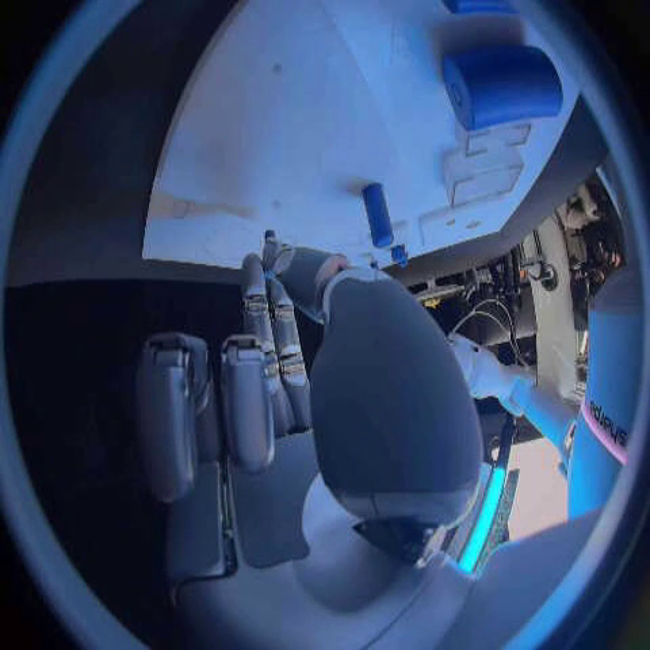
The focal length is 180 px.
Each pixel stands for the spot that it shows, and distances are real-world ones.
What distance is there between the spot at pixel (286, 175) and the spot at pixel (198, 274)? 19.8 cm
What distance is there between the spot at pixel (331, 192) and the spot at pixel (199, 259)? 16.2 cm
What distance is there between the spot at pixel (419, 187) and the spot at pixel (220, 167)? 16.4 cm
